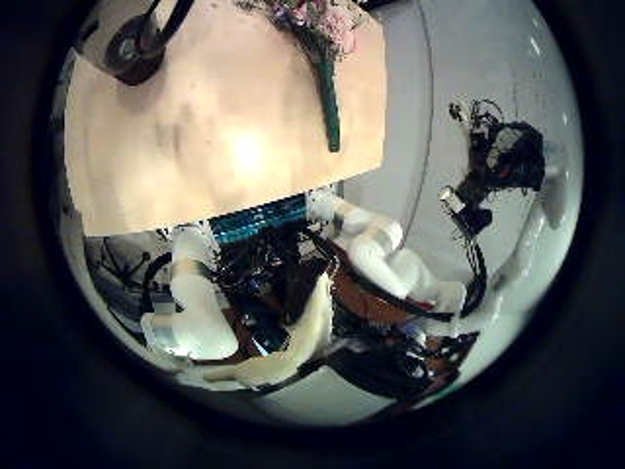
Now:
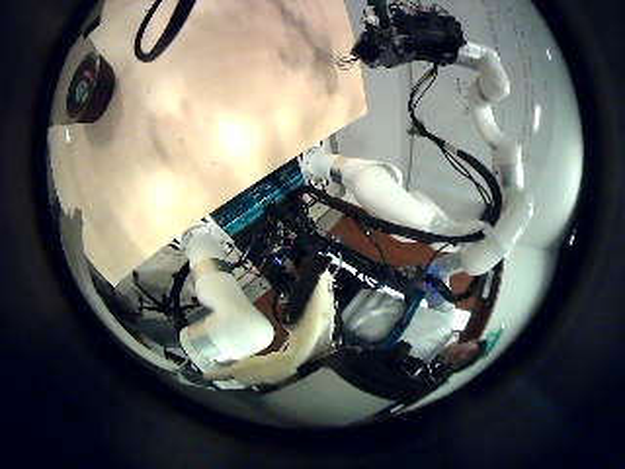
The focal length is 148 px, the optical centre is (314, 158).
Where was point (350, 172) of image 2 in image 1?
[352, 223]
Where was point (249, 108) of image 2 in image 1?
[276, 134]
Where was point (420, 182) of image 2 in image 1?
[417, 242]
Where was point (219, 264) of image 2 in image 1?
[201, 268]
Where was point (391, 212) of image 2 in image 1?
[383, 268]
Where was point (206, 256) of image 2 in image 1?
[190, 256]
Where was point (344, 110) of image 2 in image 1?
[361, 159]
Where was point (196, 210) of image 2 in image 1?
[196, 210]
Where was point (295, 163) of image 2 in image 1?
[302, 197]
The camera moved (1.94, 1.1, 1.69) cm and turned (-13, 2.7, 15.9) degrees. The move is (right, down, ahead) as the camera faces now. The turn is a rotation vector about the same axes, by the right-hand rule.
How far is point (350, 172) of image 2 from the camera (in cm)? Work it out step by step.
Same point in image 1: (352, 223)
Lens distortion: small
Corrected for the turn = (352, 223) rotated by (13, -2.7, -15.9) degrees = (353, 175)
Disparity in x = 353 - 350 = 3 px, too small to triangulate
Estimated depth ~ 40.2 cm
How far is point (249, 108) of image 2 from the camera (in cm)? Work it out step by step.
Same point in image 1: (276, 134)
Lens distortion: too large to triangulate
Estimated depth ~ 32.2 cm
